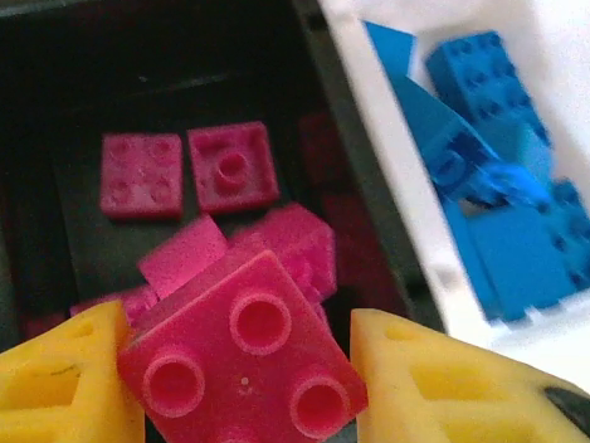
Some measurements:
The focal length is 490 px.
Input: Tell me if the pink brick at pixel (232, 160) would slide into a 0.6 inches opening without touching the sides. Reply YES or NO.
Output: NO
